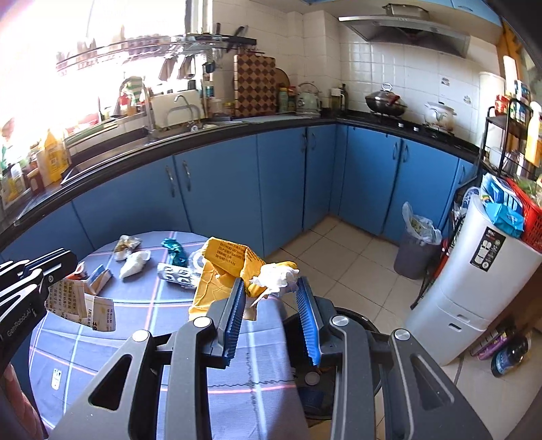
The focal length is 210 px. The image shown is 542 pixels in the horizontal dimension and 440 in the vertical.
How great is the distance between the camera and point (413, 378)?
1.59 inches

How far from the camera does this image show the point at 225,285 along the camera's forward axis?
12.3cm

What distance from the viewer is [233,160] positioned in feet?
2.61

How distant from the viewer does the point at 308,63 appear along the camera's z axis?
1.33 m

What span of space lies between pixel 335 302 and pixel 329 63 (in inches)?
69.93

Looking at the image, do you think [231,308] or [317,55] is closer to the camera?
[231,308]

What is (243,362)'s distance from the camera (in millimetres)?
234

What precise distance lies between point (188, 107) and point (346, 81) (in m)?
1.40

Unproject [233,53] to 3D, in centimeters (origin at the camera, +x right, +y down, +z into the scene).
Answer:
(-24.5, -116.8, 99.2)

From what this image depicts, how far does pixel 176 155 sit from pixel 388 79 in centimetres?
170.8

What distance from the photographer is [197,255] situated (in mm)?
408

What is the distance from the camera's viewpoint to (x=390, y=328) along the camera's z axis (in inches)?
32.14

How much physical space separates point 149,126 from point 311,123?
869 millimetres

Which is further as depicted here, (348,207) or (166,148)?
(348,207)

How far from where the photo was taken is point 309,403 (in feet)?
1.15

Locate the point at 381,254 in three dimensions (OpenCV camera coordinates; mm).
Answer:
(747, 169, 1258)

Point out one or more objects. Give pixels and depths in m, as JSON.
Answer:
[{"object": "crumpled yellow kraft envelope", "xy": [222, 271], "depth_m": 0.125}, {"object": "checked blue tablecloth", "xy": [142, 305], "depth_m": 0.303}]

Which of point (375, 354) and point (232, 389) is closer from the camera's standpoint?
point (375, 354)
